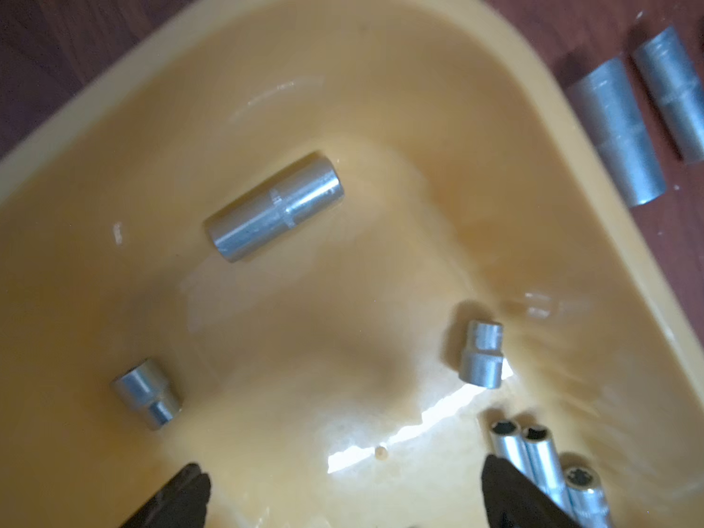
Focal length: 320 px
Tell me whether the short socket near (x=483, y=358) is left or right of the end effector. right
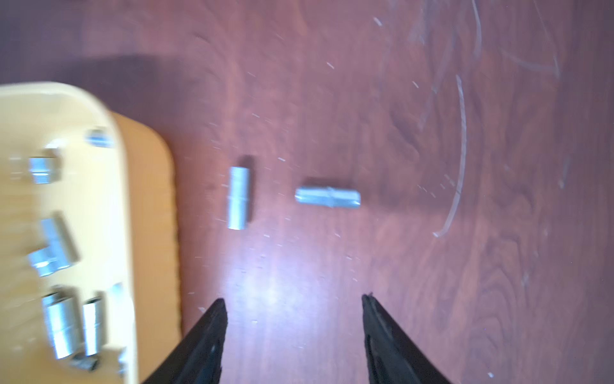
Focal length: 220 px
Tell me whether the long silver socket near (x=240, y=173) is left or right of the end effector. left
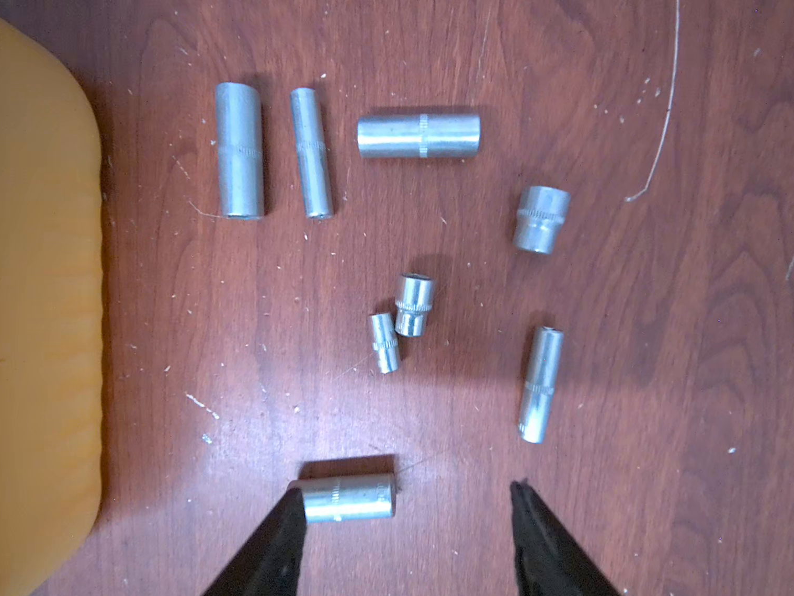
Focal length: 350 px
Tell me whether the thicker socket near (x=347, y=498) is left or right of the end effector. left
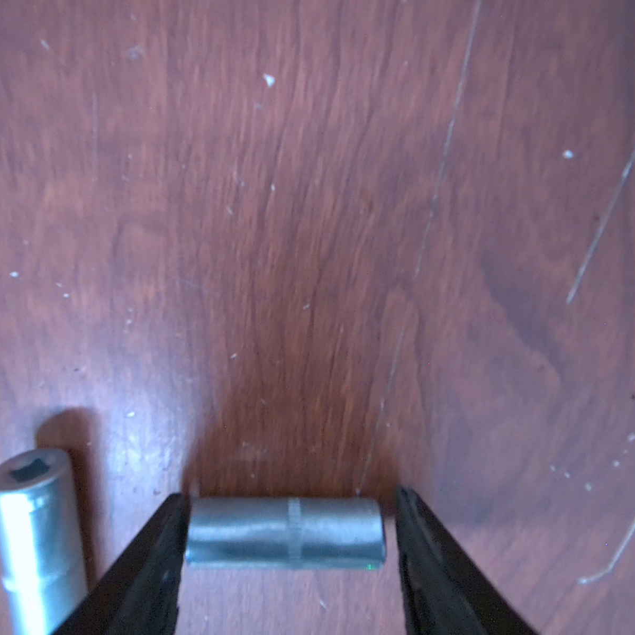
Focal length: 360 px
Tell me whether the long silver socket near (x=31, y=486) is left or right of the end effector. left
